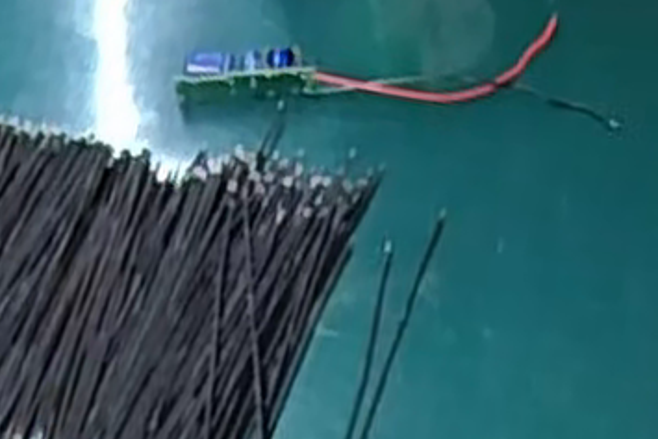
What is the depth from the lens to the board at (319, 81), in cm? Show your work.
Opposite edges: (176, 84), (614, 117)
Actual size across the line of sight ≈ 13.7 cm
Size in the image = √((614 − 176)² + (117 − 84)²) = 439 px
Focal length ≈ 1350 px
Distance from the camera = focal length × actual size ÷ size in the image = 1350 × 13.7 ÷ 439 = 42.1 cm
